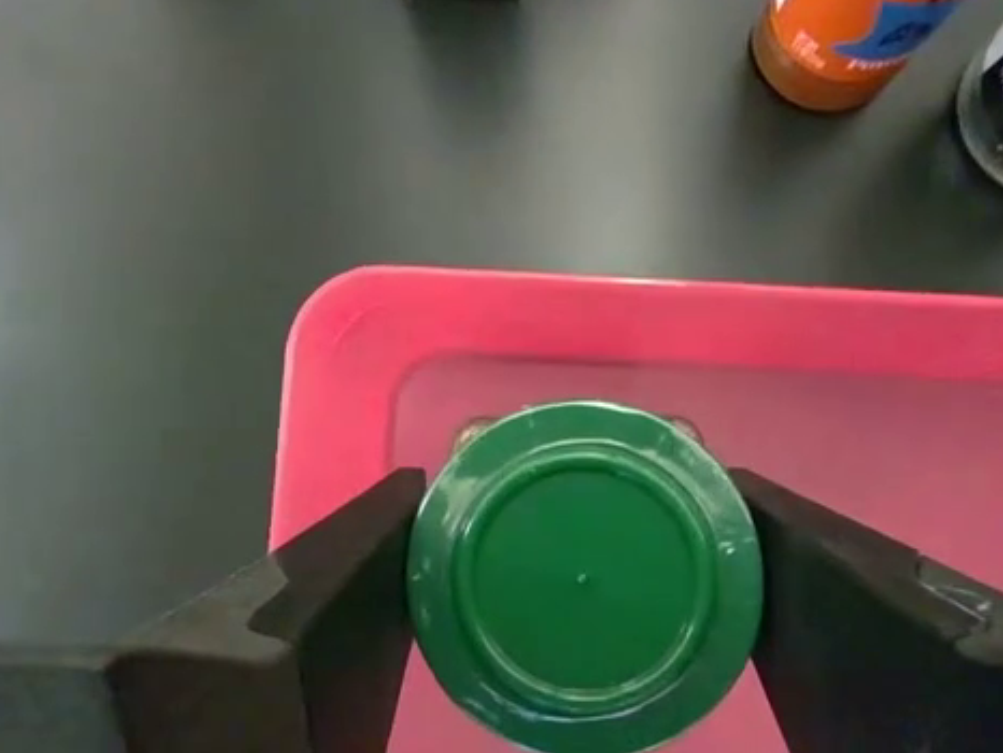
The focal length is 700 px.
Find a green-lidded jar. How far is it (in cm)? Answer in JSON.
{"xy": [586, 558], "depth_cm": 8.3}
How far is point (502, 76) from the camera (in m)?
0.222
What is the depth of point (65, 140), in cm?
22.8
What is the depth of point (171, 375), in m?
0.219
